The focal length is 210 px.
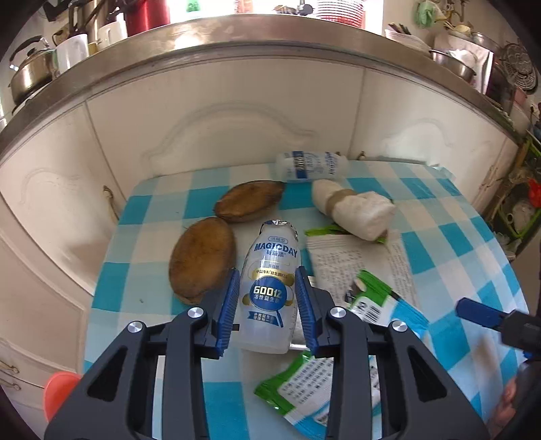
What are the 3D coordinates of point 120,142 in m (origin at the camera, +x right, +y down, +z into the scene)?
(-0.213, -0.114, 0.229)

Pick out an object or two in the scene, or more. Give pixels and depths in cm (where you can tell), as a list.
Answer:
- blue-green packet (372, 305): 12.4 cm
- white MAGICDAY drink bottle (270, 290): 11.1 cm
- blue-checked table (155, 200): 24.9 cm
- red bucket (57, 389)

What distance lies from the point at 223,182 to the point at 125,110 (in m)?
0.177

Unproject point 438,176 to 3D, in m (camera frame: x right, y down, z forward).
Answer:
(0.353, -0.093, 0.315)

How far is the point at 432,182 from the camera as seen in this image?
0.973 ft

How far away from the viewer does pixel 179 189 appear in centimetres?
26.4

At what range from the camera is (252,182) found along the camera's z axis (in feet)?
0.773

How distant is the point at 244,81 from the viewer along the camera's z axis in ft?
0.710

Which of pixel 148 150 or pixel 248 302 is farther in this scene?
pixel 148 150

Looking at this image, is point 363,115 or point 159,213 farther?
point 363,115

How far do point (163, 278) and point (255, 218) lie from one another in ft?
0.367

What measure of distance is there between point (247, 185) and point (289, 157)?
64 mm

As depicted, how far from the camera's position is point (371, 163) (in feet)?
1.039

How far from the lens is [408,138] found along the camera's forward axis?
317 mm

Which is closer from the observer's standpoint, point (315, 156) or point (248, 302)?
point (248, 302)

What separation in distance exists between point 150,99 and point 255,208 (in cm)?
19.9

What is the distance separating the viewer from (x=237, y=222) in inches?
8.76

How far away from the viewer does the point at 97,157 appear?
0.230m
